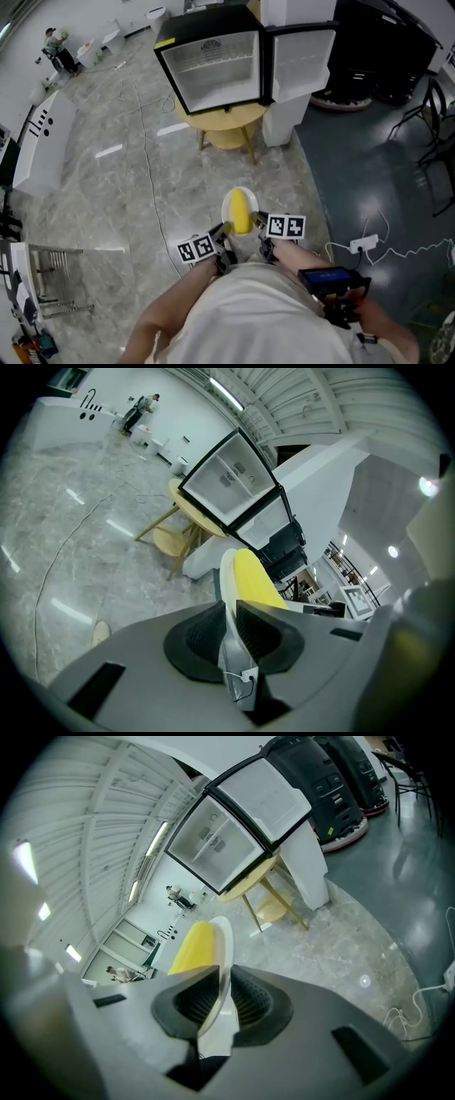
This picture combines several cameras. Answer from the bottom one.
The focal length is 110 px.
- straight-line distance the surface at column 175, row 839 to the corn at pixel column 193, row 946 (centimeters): 65
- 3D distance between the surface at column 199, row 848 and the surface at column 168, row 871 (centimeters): 389
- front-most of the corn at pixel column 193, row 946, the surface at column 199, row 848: corn at pixel column 193, row 946
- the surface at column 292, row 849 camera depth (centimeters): 56
